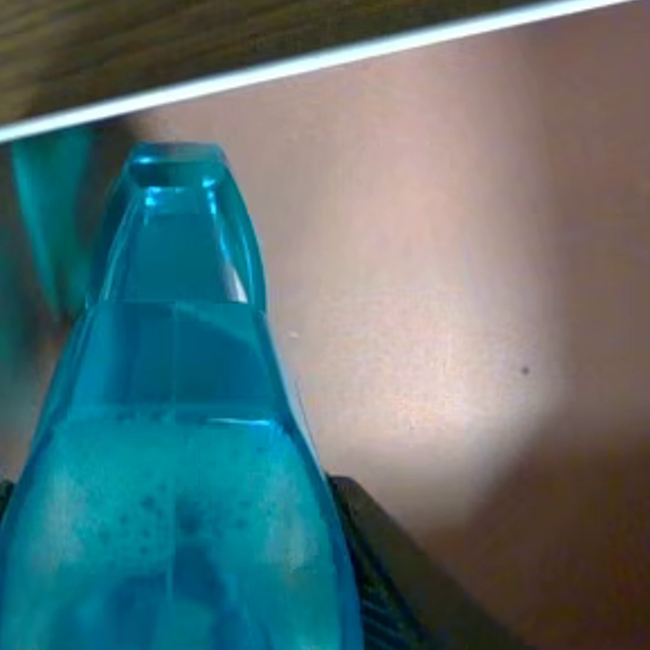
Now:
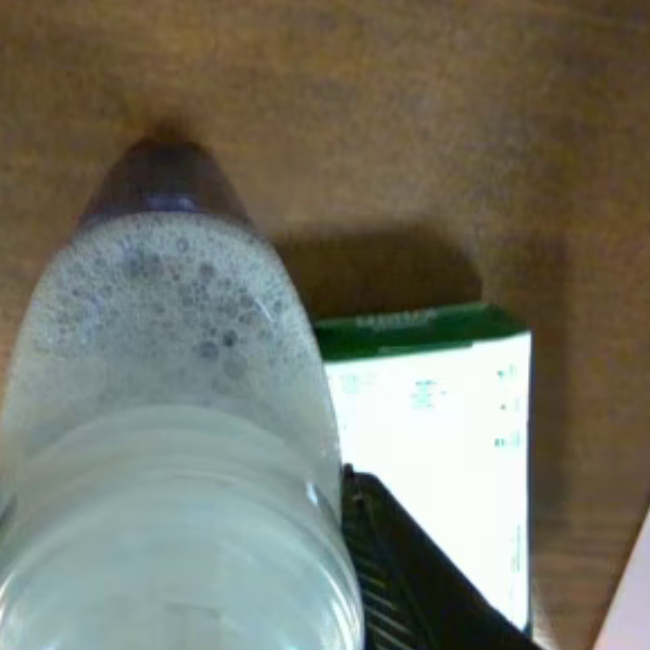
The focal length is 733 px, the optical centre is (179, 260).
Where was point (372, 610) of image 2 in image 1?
on the gripper
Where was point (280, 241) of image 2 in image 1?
out of view
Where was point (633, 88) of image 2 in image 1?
out of view
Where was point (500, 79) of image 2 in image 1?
out of view
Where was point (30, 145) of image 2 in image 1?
out of view
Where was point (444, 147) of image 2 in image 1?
out of view
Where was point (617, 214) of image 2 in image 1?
out of view
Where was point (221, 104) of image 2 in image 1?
out of view
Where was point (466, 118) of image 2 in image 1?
out of view
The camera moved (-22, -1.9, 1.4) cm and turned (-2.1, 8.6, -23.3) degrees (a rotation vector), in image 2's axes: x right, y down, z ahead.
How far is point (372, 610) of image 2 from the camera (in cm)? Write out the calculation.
Match in image 1: it moves with the camera, so can't triangulate
Depth by eye ≈ 7.2 cm
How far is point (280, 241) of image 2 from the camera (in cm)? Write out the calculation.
Match in image 1: out of view, so can't triangulate
Depth by eye ≈ 19.2 cm
